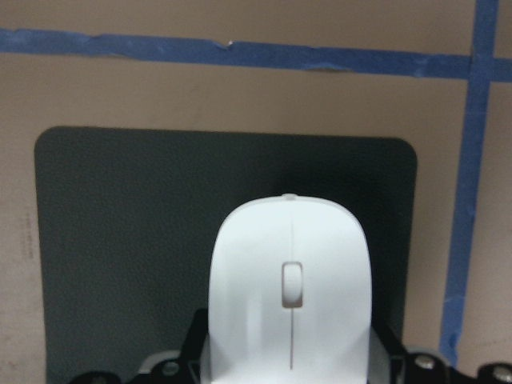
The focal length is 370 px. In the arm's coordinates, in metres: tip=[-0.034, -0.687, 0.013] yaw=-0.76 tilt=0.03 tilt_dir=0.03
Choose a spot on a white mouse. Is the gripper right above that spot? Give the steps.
White mouse: at (290, 303)
Where the gripper would land: (285, 328)
Error right in the picture ≈ -0.001 m
Error up in the picture ≈ 0.020 m
Picture right, in the arm's axes = (cos(yaw), sin(yaw)) = (cos(-0.76), sin(-0.76)) = (0.725, -0.689)
Picture up, in the arm's axes = (-sin(yaw), cos(yaw)) = (0.689, 0.725)
Move = error right × picture right + error up × picture up = -0.001 × (0.725, -0.689) + 0.020 × (0.689, 0.725) = (0.013, 0.015) m
Goal = tip + move = (-0.034, -0.687) + (0.013, 0.015) = (-0.021, -0.672) m
Distance to move = √(0.013² + 0.015²) = 0.01985 m
Lined up (within 0.02 m)? 0.01985 < 0.02, so yes
